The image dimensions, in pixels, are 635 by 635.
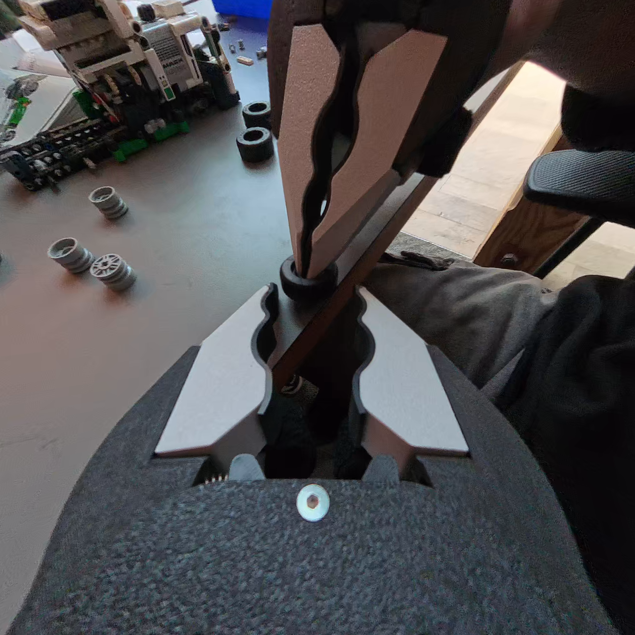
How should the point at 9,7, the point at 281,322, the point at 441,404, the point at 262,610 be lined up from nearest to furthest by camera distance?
1. the point at 262,610
2. the point at 441,404
3. the point at 281,322
4. the point at 9,7

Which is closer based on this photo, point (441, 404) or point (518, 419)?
point (441, 404)

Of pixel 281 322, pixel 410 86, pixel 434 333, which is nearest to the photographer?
pixel 410 86

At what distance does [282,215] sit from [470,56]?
0.128m

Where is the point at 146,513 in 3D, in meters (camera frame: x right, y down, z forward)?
(-0.033, 0.037, 0.051)

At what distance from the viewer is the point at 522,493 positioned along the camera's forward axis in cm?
5.5

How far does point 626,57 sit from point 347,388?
296 mm

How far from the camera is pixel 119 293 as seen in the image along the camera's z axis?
164 millimetres

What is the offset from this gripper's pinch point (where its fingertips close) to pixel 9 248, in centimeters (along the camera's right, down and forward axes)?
(-22.1, -3.5, 3.9)

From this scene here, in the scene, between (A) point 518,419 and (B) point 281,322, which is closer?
(B) point 281,322

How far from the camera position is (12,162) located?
8.21 inches

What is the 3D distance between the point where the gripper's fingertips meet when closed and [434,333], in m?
0.164

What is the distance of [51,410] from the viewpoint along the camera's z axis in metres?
0.130

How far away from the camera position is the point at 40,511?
10.9cm

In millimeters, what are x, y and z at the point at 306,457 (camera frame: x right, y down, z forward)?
(-5, 67, 128)

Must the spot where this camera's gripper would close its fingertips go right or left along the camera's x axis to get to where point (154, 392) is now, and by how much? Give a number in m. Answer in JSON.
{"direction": "left", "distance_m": 0.046}

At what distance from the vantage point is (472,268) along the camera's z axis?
0.297 m

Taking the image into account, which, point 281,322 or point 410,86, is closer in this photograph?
point 410,86

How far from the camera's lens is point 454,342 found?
0.257 m

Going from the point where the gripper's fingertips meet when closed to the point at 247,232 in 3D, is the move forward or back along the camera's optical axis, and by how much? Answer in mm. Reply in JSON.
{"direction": "forward", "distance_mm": 31}

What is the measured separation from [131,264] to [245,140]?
5.46 inches

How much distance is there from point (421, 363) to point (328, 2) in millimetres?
138

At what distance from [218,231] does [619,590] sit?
269mm

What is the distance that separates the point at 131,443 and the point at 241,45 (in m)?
0.492

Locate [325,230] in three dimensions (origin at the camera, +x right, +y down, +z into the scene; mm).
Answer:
(4, -39, 121)

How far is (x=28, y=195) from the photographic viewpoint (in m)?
0.223

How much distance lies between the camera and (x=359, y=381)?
3.14 inches
